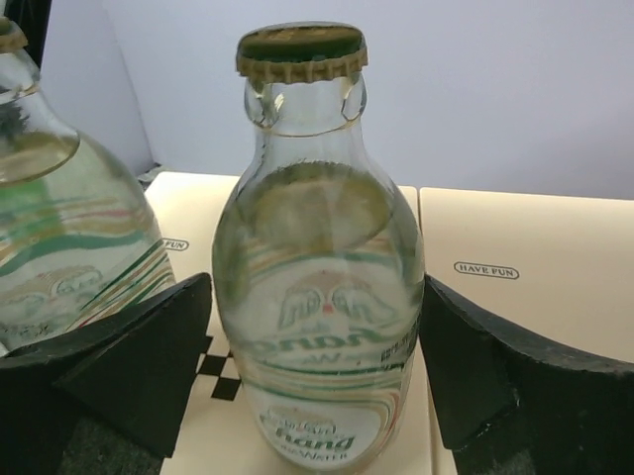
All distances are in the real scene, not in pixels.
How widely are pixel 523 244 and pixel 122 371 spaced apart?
0.251 m

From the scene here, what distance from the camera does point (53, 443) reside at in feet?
0.221

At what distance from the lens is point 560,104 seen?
1.320 ft

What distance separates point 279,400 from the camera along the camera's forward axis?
121 millimetres

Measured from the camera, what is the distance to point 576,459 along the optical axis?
57mm

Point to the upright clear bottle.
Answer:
(317, 198)

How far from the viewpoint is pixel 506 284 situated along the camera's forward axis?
0.784ft

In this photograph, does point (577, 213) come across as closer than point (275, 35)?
No

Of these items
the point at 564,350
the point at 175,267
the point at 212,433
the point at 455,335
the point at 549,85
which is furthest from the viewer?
the point at 549,85

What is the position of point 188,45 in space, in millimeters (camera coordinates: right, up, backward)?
(-210, 295, -597)

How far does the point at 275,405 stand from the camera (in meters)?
0.124

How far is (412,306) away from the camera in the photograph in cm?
11.5

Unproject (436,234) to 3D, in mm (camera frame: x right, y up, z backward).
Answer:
(78, 1, -272)

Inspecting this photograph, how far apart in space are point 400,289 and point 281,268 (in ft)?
0.108

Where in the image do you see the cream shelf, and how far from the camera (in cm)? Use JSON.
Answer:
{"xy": [535, 228], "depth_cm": 27.2}

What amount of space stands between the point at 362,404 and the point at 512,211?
0.218 m

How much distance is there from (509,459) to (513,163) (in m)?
0.445

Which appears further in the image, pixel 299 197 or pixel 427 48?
pixel 427 48

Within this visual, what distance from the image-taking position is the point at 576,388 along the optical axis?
0.052m
